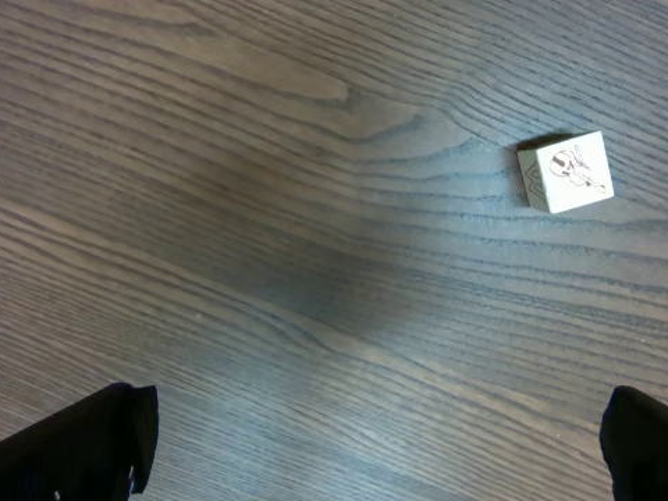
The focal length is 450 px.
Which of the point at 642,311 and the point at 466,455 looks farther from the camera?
the point at 466,455

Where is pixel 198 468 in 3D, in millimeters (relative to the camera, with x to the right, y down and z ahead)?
(-81, 131, 276)

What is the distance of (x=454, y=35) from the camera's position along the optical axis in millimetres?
219

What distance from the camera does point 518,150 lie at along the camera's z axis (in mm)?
226

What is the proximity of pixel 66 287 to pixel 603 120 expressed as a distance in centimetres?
30.2

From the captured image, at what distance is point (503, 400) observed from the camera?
0.251 meters

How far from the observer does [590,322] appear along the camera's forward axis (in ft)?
0.782

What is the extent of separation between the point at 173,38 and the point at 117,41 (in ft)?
0.094

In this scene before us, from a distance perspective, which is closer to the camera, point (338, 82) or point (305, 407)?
point (338, 82)

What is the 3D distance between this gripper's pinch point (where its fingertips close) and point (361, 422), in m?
0.179

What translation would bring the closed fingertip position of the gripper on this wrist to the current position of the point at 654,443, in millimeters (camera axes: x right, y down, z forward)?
(50, -1, -21)

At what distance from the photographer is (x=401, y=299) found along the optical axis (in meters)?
0.246

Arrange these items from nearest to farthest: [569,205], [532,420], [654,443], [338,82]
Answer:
[654,443] < [569,205] < [338,82] < [532,420]

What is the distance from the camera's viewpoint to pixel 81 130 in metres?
0.244

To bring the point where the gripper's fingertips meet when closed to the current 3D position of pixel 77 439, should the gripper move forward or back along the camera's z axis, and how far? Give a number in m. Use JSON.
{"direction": "back", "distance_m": 0.018}

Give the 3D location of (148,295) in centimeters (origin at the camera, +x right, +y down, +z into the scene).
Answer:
(-10.3, 2.5, 25.8)

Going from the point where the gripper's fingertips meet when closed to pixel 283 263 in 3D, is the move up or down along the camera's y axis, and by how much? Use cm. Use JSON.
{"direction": "up", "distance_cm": 2.7}

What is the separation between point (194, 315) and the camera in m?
0.258

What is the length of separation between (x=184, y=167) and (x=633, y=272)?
0.806ft

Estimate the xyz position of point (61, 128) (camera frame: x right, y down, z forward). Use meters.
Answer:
(-0.142, -0.064, 0.245)

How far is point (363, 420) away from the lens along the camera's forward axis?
0.855ft

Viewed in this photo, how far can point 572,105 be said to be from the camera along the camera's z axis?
22.0 centimetres

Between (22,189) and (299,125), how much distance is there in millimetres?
155

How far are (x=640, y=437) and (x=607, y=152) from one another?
187 mm

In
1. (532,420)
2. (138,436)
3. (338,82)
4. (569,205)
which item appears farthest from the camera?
(532,420)

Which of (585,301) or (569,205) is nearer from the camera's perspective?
(569,205)

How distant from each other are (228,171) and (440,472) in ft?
0.690
